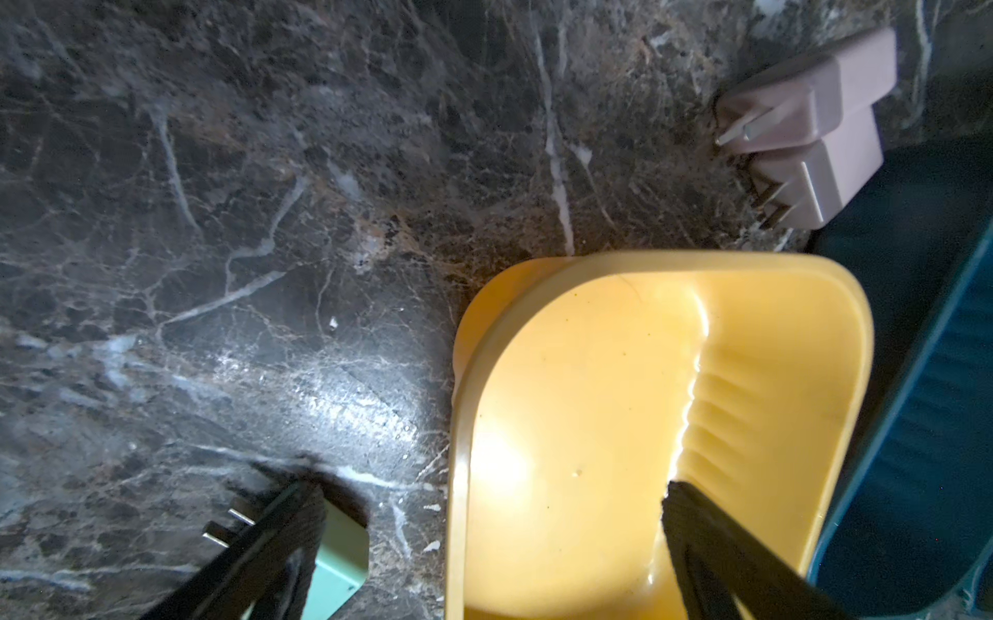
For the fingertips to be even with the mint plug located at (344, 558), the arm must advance 2 centimetres.
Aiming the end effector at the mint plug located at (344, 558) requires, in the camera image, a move down.
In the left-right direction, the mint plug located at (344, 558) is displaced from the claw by 6 centimetres left.
